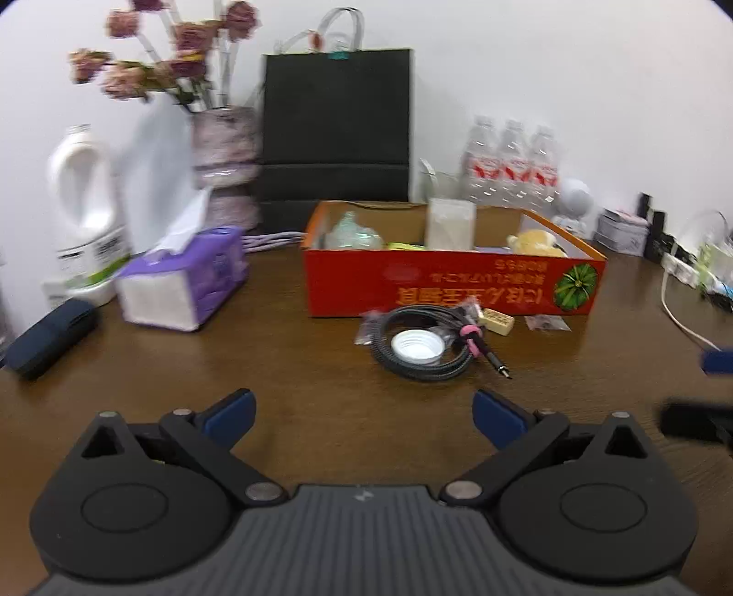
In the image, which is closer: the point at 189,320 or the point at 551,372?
the point at 551,372

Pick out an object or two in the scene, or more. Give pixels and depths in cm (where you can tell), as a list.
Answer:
- paper roll (450, 225): 44.0 cm
- orange cardboard box (454, 287): 31.5 cm
- dark case (51, 337)
- beige block (497, 321): 31.0 cm
- purple tissue pack (183, 284): 28.1 cm
- yellow plush toy (536, 243): 35.3 cm

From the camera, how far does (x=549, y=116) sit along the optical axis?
0.531m

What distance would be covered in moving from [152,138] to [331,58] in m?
0.468

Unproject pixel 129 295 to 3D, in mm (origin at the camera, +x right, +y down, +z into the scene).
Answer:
(-246, -13, 294)

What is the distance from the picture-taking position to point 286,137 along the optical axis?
1.631ft

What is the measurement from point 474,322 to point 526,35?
1.989 ft

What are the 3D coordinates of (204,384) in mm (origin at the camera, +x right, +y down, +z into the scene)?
(-127, 60, 243)

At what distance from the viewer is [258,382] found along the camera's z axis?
0.819 ft

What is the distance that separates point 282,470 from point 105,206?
407 millimetres

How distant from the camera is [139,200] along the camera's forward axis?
0.678 m

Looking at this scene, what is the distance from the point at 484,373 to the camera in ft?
0.853

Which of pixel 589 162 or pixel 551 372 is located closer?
pixel 551 372

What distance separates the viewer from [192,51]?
13.81 inches

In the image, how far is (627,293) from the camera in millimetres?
397

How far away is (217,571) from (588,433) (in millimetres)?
94

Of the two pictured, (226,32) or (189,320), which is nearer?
(189,320)

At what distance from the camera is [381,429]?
212 mm
